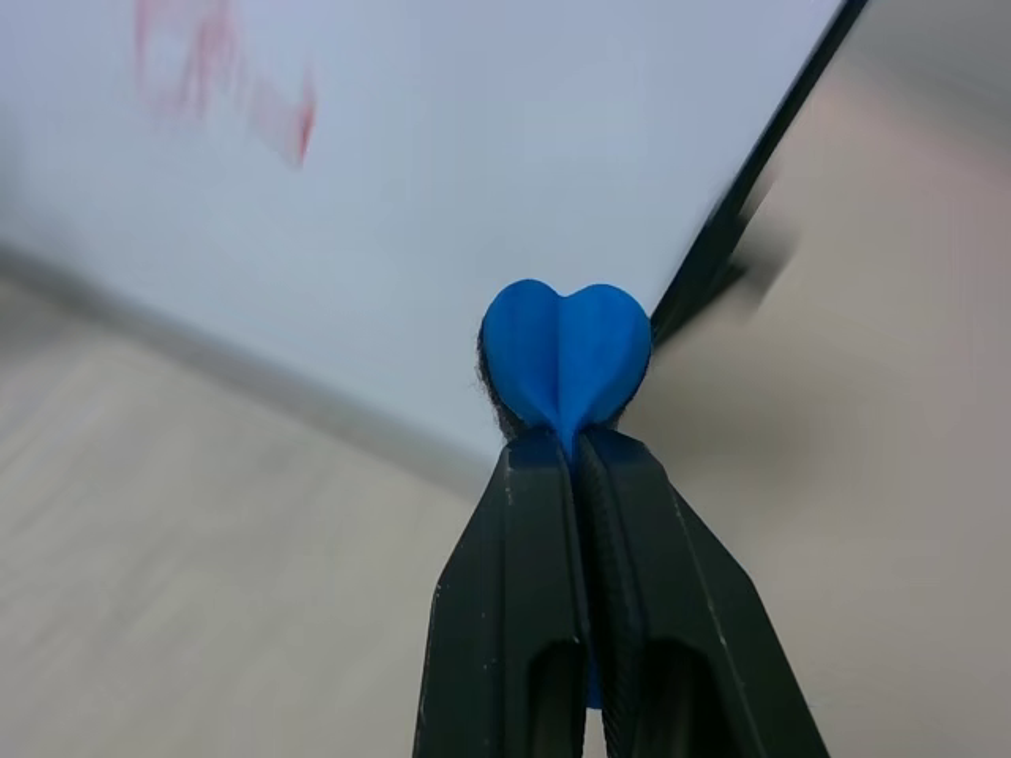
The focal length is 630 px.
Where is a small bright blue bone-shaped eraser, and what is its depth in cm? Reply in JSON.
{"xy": [566, 359], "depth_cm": 10.5}
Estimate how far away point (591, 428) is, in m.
0.099
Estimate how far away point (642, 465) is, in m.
0.079
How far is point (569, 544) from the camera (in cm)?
6.8
